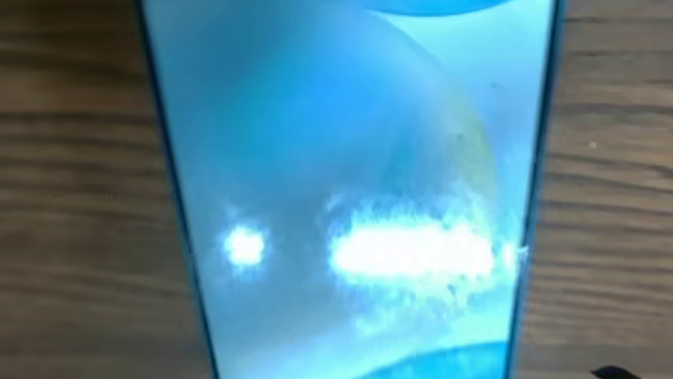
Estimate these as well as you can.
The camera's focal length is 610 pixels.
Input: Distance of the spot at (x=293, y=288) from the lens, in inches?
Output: 5.4 inches.
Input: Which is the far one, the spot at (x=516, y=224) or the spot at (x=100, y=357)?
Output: The spot at (x=100, y=357).
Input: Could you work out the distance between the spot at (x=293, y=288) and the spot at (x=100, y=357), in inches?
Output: 2.4 inches.
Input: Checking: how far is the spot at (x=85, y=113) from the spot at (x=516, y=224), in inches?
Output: 3.6 inches.
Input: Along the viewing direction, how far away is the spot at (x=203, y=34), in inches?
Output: 4.3 inches.
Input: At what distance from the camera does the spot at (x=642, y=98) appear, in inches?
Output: 4.9 inches.
